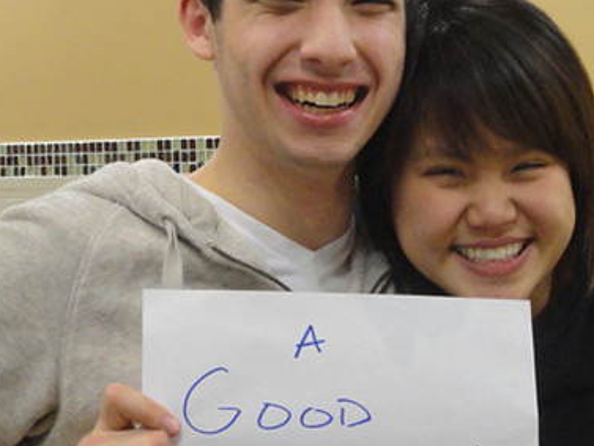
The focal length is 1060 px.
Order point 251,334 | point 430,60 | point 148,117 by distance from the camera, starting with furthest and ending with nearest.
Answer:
1. point 148,117
2. point 430,60
3. point 251,334

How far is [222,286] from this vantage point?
1055mm

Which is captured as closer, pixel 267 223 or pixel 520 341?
pixel 520 341

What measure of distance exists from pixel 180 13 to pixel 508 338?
20.9 inches

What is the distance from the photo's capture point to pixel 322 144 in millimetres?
1040

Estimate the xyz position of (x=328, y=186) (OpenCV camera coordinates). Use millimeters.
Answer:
(34, -39, 1135)

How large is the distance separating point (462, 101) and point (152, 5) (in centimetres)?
214

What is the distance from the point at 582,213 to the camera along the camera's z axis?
1107mm

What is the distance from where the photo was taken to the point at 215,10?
1103mm

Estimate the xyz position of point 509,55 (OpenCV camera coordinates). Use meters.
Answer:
(0.21, -0.17, 1.06)

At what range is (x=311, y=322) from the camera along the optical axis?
3.00ft

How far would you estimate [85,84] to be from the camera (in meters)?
3.22

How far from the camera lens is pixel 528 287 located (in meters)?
1.06

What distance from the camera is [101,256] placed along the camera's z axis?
1.00 m

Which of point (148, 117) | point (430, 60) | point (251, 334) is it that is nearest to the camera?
point (251, 334)

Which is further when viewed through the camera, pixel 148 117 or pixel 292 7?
pixel 148 117

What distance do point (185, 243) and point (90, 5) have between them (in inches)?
89.9

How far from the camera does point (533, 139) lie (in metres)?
1.05

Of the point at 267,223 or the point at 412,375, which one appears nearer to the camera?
the point at 412,375

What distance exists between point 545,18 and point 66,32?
2362 mm

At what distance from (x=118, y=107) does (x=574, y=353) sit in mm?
2275

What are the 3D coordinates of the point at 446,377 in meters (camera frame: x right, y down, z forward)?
(0.13, 0.13, 0.92)

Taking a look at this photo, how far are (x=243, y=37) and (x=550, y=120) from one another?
32cm
